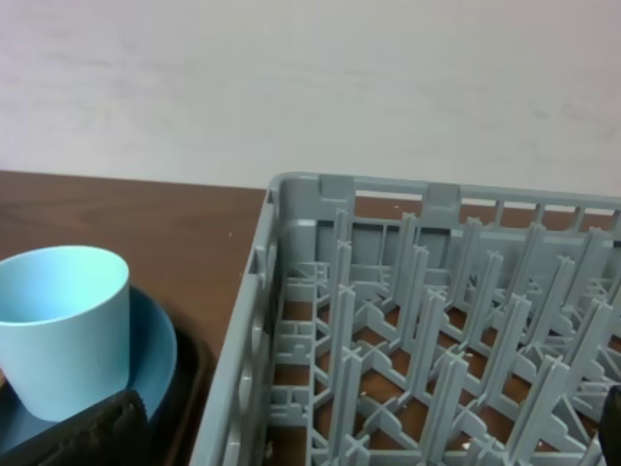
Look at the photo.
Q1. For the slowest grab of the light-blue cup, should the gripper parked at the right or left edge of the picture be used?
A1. right

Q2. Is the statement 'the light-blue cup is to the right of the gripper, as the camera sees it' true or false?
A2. false

